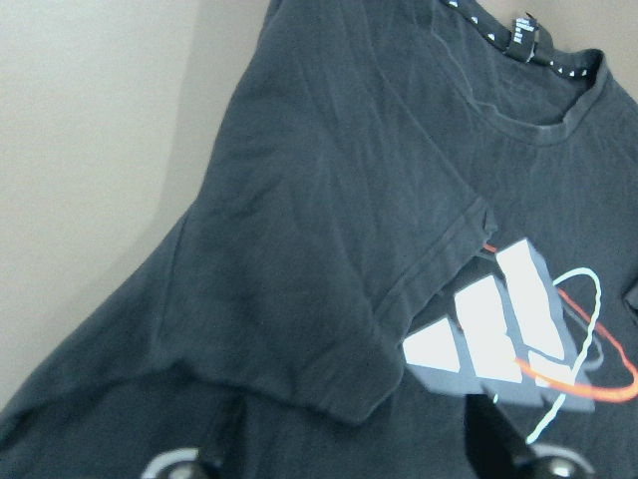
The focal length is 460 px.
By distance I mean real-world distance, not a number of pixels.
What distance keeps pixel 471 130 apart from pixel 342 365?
19.9 centimetres

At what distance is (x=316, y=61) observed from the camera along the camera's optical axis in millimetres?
281

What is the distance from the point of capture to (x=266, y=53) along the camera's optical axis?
0.266m

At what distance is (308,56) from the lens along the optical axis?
0.280 meters

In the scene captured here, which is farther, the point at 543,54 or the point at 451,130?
the point at 543,54

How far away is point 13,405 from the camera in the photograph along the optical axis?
0.172 meters

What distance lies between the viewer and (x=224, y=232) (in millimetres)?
218

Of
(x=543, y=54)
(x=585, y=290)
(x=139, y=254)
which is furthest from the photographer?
(x=543, y=54)

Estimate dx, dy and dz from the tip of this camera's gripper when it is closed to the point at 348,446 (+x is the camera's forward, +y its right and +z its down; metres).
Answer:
(0.073, 0.001, 0.047)

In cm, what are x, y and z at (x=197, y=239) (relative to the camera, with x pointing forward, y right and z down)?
(21.2, -5.8, 0.0)

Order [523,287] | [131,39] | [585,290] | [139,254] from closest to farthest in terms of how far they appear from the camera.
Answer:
[139,254] → [131,39] → [523,287] → [585,290]

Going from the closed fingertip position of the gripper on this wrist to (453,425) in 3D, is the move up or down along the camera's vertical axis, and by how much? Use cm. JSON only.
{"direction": "down", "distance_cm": 4.9}

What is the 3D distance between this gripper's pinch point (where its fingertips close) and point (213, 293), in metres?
0.086

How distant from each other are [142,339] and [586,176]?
361mm

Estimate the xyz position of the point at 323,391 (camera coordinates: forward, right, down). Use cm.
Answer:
(22.0, 0.0, 7.3)

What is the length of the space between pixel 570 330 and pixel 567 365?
0.025 m

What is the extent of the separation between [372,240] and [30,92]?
0.601 feet

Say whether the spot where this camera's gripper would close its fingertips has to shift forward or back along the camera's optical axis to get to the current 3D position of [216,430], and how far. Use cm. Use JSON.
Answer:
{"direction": "back", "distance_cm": 3.5}

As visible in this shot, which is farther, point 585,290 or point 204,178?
point 585,290

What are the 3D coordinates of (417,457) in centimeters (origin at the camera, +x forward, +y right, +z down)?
(25.0, 5.1, 11.9)

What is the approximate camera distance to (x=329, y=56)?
0.287 m

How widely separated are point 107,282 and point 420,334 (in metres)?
0.170

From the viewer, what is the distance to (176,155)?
23.2 cm

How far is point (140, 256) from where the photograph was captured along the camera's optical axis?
0.213m

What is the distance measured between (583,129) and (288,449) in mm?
352

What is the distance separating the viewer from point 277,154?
251mm

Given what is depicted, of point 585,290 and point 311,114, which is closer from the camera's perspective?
point 311,114
